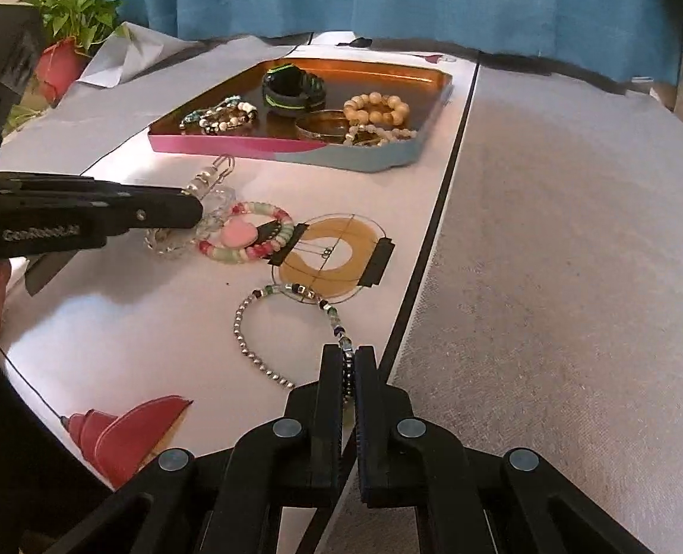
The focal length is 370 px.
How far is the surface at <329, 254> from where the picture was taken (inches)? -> 6.9 in
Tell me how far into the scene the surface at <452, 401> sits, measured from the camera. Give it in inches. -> 4.7 in
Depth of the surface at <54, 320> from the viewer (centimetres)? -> 15.1 cm
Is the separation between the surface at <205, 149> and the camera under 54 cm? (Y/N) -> Y
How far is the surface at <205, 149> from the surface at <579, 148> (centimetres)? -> 31.5 cm
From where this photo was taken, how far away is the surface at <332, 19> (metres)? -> 0.561 m
